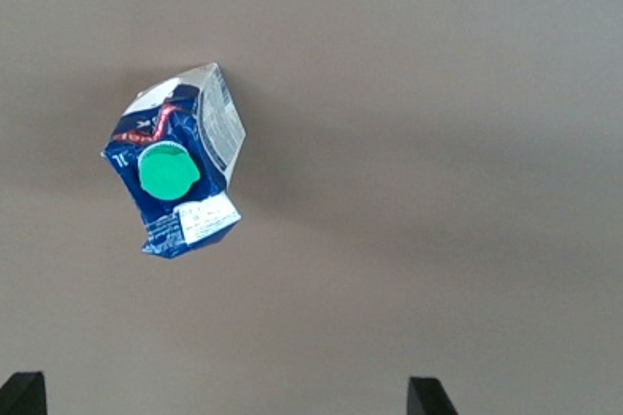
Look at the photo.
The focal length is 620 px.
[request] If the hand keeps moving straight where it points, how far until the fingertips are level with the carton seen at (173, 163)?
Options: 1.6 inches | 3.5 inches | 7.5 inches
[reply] 7.5 inches
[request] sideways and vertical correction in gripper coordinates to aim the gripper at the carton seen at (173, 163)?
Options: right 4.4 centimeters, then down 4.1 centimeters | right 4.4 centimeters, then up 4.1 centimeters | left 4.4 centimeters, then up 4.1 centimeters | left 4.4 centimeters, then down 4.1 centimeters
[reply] left 4.4 centimeters, then up 4.1 centimeters
